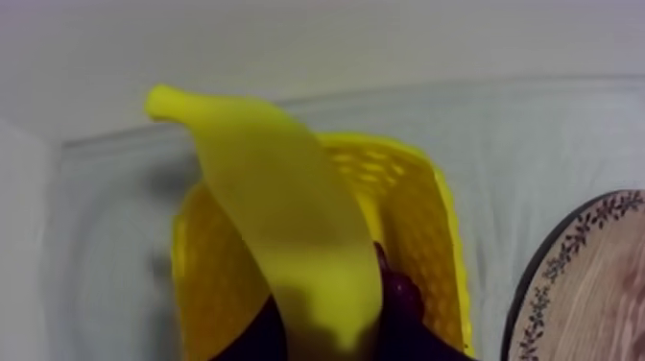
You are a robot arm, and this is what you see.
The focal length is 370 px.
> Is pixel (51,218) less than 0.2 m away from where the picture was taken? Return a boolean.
False
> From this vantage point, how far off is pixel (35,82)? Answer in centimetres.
About 28.0 cm.
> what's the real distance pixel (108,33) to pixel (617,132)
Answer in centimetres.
About 48.4 cm.
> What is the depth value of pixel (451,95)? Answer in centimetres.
About 33.5 cm.
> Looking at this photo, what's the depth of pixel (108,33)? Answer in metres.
About 0.238 m.
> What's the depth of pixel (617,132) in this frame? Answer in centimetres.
About 29.6 cm.
